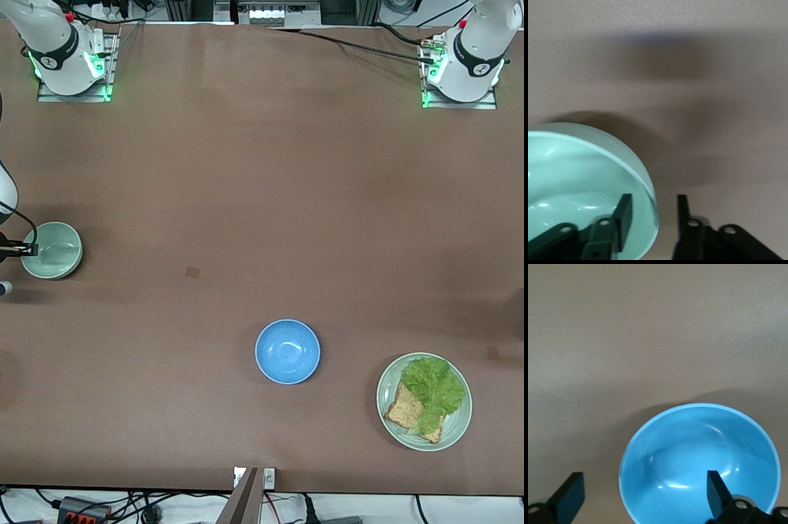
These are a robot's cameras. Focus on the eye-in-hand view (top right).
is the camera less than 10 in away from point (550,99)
yes

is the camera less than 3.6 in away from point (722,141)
no

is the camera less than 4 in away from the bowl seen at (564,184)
no

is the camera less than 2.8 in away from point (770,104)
no

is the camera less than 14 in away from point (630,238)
yes

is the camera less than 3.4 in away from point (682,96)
no

